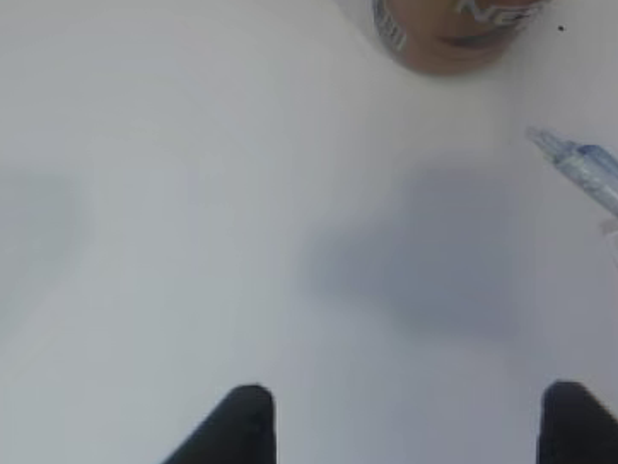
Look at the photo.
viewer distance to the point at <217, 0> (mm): 317
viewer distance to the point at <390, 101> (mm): 318
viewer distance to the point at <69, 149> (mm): 300
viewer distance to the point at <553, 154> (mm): 321
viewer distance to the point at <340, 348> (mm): 297
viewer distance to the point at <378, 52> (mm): 321
